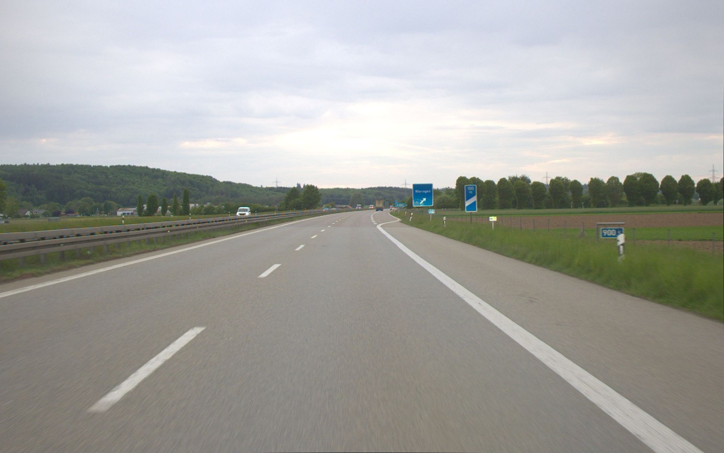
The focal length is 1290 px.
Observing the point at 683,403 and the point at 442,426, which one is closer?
the point at 442,426

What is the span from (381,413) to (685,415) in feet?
7.32

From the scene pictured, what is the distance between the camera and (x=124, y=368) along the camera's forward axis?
11727 millimetres

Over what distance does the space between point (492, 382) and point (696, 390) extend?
1.69 meters

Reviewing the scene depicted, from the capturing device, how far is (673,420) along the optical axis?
30.2ft

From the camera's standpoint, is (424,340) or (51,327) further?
(51,327)

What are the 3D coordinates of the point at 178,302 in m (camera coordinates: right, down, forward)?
(-2.71, 1.19, 19.33)

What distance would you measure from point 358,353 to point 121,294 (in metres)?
8.97

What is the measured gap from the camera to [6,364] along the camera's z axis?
11.9 meters

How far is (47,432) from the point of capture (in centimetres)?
847

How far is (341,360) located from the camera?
40.9 feet

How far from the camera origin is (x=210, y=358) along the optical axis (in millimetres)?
12627

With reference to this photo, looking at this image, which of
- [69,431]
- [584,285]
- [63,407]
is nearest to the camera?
[69,431]

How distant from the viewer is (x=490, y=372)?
11772mm

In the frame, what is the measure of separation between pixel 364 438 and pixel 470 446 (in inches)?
27.8

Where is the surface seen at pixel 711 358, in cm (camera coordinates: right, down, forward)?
(352, 135, 1291)

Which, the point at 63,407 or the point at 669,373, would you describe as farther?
the point at 669,373

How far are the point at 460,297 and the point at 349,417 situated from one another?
39.4 feet

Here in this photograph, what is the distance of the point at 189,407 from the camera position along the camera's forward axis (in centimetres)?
961

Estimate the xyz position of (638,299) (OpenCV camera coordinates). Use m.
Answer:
(4.59, 1.26, 21.21)

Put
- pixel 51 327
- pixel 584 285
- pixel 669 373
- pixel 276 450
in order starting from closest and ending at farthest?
pixel 276 450 → pixel 669 373 → pixel 51 327 → pixel 584 285

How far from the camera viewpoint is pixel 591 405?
9.85 meters

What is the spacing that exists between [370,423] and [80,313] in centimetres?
956
